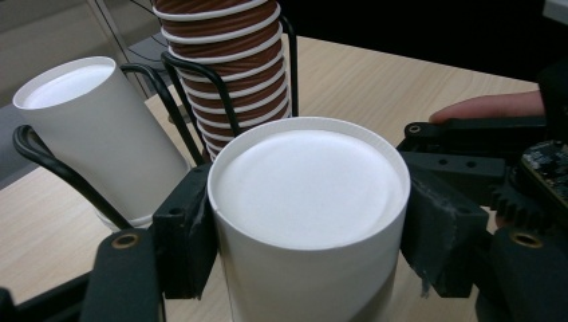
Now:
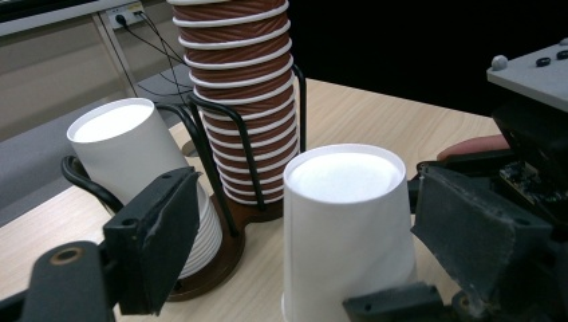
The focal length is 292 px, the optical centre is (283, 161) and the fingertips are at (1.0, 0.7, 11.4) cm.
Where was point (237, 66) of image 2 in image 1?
[212, 16]
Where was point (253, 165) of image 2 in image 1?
[239, 132]
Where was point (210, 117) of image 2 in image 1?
[190, 79]
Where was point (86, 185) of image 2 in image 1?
[40, 159]
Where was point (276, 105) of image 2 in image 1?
[261, 63]
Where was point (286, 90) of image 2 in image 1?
[271, 46]
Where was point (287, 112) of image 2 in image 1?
[274, 71]
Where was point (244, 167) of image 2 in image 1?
[229, 134]
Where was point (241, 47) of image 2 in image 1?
out of view
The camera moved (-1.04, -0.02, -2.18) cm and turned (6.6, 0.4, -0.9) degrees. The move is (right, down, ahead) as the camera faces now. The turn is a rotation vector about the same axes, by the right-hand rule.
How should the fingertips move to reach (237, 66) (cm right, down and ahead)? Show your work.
In image 1: (212, 16)
Lens distortion: small
Without the rotation = (212, 16) rotated by (-6.6, -0.4, 0.9) degrees = (215, 55)
Disparity in x = 215 - 237 = -22 px
Pixels from centre = 215 - 283 = -68 px
Depth = (focal length * move right - pixels from centre * move ahead) / disparity = (292 * (-1.04) - (-68) * (-2.18)) / (-22) = (-303.68 - 148.24) / (-22) = -451.92 / (-22) = 20.5 cm
Right of the camera = (x - centre x) * depth / focal length = (237 - 283) * 20.5 / 292 = -3.2 cm
Down from the camera = (y - centre y) * depth / focal length = (66 - 161) * 20.5 / 292 = -6.7 cm
From the fingertips = (right, down, depth) - fingertips = (-3.2, -6.7, 20.5) - (1.0, 0.7, 11.4) = (-4.2, -7.4, 9.1) cm
Between the fingers? no
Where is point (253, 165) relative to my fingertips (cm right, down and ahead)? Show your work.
In image 1: (239, 132)
Lens distortion: small
Without the rotation = (239, 132) rotated by (-6.6, -0.4, 0.9) degrees = (237, 165)
Disparity in x = 237 - 253 = -16 px
Pixels from centre = 237 - 283 = -46 px
Depth = (focal length * move right - pixels from centre * move ahead) / disparity = (292 * (-1.04) - (-46) * (-2.18)) / (-16) = (-303.68 - 100.28) / (-16) = -403.96 / (-16) = 25.2 cm
Right of the camera = (x - centre x) * depth / focal length = (253 - 283) * 25.2 / 292 = -2.6 cm
Down from the camera = (y - centre y) * depth / focal length = (165 - 161) * 25.2 / 292 = 0.3 cm
From the fingertips = (right, down, depth) - fingertips = (-2.6, 0.3, 25.2) - (1.0, 0.7, 11.4) = (-3.6, -0.4, 13.8) cm
Between the fingers? no
